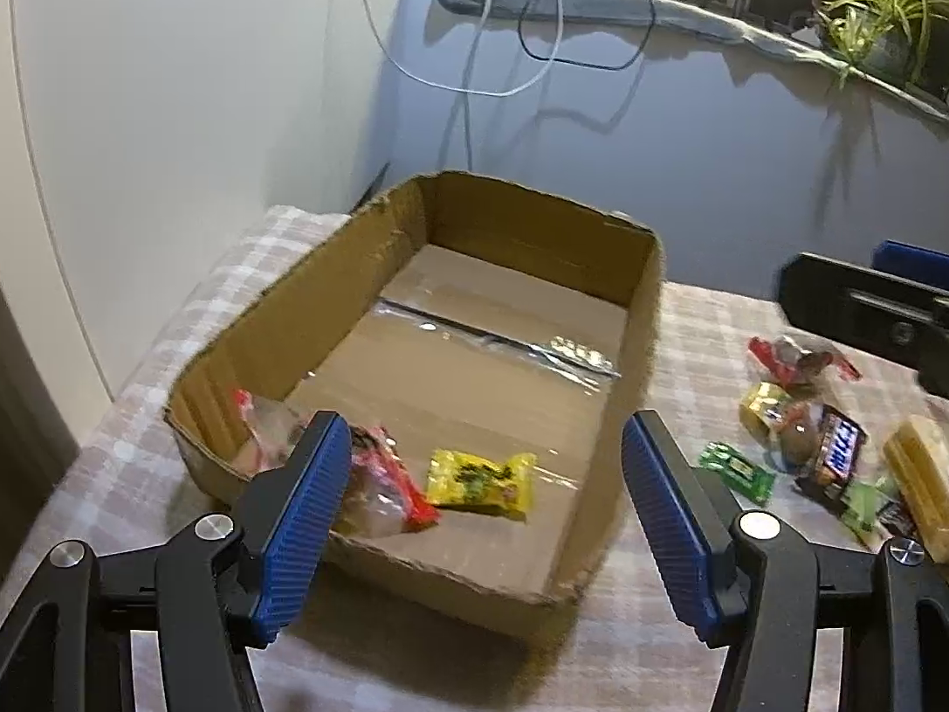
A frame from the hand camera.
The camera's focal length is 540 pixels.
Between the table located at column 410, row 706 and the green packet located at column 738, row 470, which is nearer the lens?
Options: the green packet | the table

the table

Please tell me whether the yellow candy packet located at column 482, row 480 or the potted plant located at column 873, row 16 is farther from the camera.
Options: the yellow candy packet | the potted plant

the potted plant

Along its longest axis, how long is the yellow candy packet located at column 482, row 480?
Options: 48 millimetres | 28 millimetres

48 millimetres

